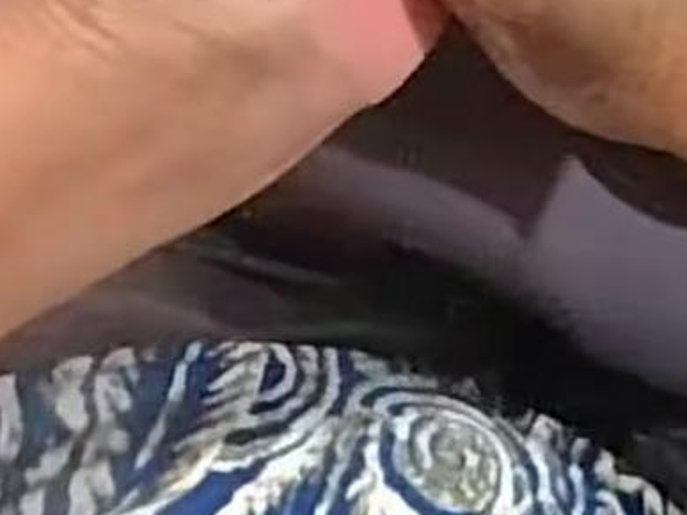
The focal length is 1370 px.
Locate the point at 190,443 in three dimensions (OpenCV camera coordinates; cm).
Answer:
(-3.3, 4.0, 30.4)

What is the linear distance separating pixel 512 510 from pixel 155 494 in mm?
75

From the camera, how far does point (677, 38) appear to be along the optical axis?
0.677ft

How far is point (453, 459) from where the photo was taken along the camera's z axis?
0.989 feet

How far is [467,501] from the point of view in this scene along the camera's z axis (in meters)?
0.292

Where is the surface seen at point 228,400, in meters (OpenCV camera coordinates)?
(-0.026, 0.032, 0.318)

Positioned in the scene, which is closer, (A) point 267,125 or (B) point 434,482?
(A) point 267,125

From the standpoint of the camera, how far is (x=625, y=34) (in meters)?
0.202

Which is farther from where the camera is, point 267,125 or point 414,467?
point 414,467

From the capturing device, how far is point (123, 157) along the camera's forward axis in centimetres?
21.0

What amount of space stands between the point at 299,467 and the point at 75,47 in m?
0.126

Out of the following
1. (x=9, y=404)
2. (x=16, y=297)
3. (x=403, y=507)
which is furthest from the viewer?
(x=9, y=404)

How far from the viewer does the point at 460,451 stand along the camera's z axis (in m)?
0.304

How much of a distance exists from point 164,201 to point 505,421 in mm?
131

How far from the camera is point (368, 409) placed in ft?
1.034

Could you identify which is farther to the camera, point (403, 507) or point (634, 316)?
point (634, 316)

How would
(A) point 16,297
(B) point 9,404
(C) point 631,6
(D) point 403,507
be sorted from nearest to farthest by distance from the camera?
(C) point 631,6
(A) point 16,297
(D) point 403,507
(B) point 9,404

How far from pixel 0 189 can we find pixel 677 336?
0.200m

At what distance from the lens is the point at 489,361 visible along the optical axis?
0.378 meters

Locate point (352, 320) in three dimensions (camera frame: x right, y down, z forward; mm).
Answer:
(3, 17, 383)

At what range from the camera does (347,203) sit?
0.379 meters

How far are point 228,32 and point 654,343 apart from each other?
0.195m
